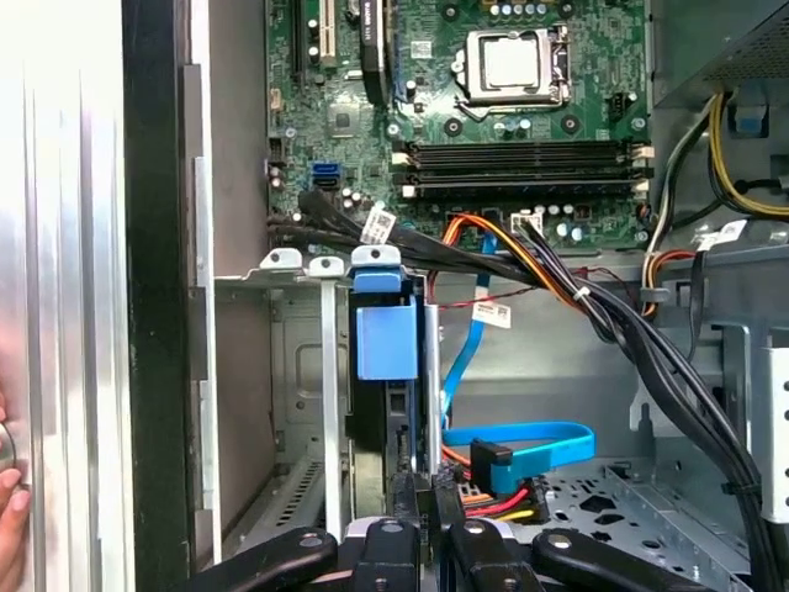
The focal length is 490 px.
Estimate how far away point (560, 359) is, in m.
0.33
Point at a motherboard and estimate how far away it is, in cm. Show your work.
Location: (423, 110)
Endpoints: (269, 126), (647, 126)
Apparent span = 647 - 269 = 378 px
Real span ≈ 24.3 cm
Depth = focal length * real span / apparent span = 490 * 24.3 / 378 = 31.5 cm
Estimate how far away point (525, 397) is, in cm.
33.1
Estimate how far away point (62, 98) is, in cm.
33.6
